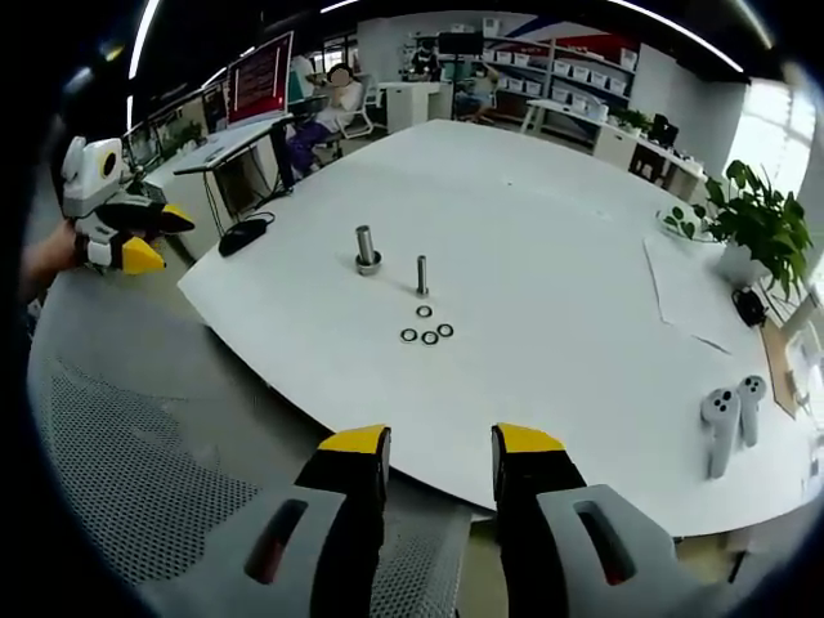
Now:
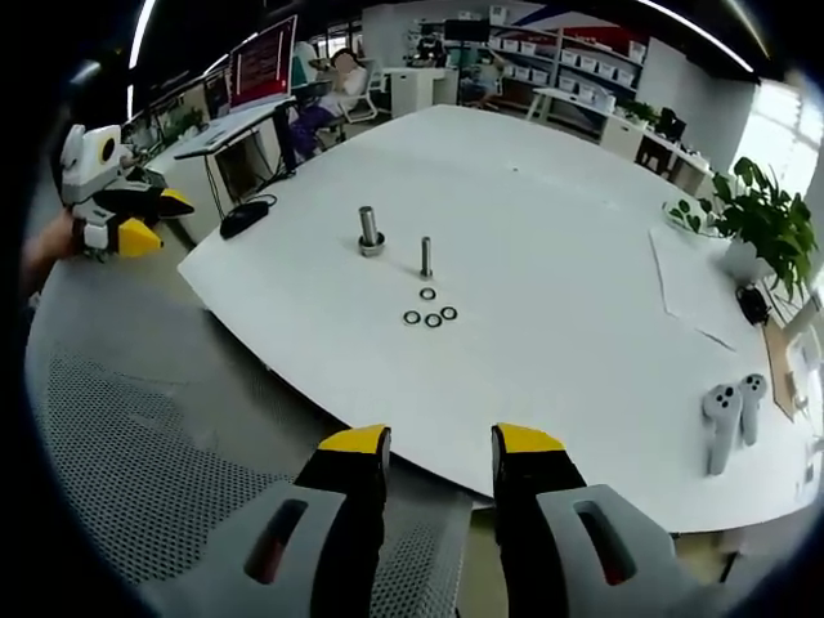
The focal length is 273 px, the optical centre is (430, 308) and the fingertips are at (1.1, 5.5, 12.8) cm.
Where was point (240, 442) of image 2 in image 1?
[240, 457]
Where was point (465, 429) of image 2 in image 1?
[463, 439]
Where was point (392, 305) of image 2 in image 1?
[388, 323]
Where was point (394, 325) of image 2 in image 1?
[391, 342]
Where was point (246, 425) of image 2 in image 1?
[247, 441]
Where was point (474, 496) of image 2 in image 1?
[473, 508]
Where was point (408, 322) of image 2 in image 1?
[404, 340]
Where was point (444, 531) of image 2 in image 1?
[443, 541]
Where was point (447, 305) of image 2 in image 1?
[443, 322]
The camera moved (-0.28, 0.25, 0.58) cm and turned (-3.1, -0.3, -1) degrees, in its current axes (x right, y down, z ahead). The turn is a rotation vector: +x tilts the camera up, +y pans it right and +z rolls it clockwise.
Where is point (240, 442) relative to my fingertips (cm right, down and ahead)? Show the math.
Match in image 1: (240, 457)
Lens distortion: too large to triangulate
Estimated depth ≈ 21.1 cm
Right of the camera ≈ -20.3 cm
Down from the camera ≈ 14.3 cm
From the fingertips = (right, down, depth) - fingertips = (-20.3, 14.3, 21.1) - (1.1, 5.5, 12.8) = (-21.4, 8.8, 8.3) cm
Between the fingers? no
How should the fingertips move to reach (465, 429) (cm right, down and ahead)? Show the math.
Match in image 1: (463, 439)
Lens distortion: small
Corrected for the turn = (463, 439) rotated by (3.1, 0.3, 1) degrees = (462, 422)
Shift in y = 422 - 429 = -7 px, too small to triangulate
Estimated depth ≈ 23.0 cm
Right of the camera ≈ 3.2 cm
Down from the camera ≈ 11.1 cm
From the fingertips = (right, down, depth) - fingertips = (3.2, 11.1, 23.0) - (1.1, 5.5, 12.8) = (2.1, 5.6, 10.2) cm
Between the fingers? no
